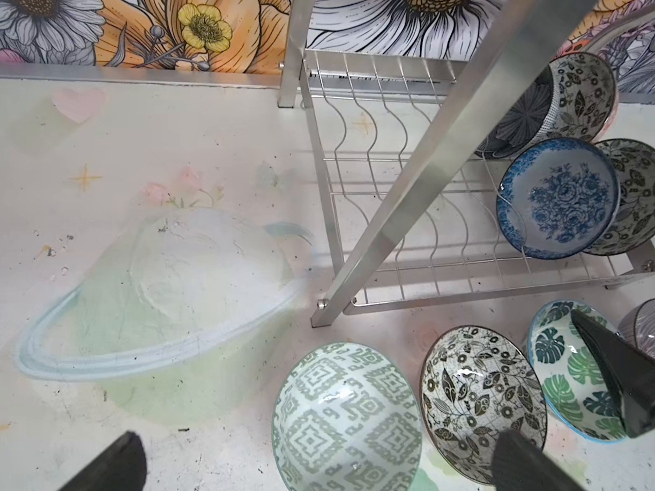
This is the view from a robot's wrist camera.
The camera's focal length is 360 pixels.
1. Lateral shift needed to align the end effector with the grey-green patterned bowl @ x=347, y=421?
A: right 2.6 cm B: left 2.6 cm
A
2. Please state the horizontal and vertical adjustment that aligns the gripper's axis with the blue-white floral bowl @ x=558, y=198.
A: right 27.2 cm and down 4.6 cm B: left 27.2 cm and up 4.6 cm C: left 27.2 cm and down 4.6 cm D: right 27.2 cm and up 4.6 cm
A
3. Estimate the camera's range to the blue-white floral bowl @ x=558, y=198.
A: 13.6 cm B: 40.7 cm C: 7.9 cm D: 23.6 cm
B
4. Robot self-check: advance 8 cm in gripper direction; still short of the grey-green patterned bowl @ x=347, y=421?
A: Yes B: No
A
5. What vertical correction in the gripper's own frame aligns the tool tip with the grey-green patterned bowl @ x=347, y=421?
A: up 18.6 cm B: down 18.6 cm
B
